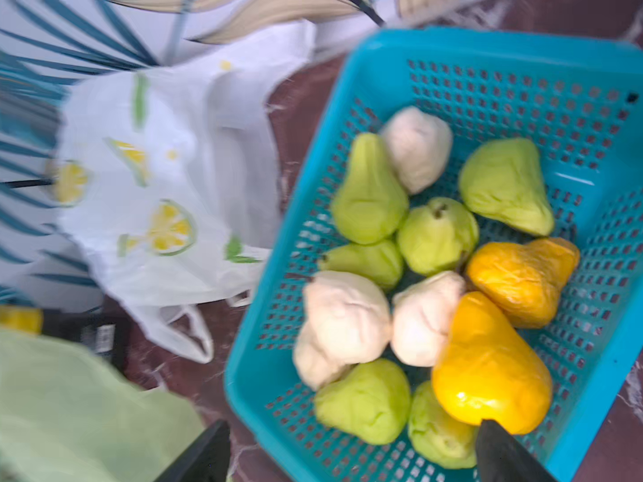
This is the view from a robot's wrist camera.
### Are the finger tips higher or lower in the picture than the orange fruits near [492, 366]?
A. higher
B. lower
B

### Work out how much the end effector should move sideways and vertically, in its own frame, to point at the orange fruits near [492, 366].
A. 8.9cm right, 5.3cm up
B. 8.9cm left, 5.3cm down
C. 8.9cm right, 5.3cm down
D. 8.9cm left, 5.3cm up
C

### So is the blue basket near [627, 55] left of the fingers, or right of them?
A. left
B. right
B

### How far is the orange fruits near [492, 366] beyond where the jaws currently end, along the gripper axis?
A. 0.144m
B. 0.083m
B

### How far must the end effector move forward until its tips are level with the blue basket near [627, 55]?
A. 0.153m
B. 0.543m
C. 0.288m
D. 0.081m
A

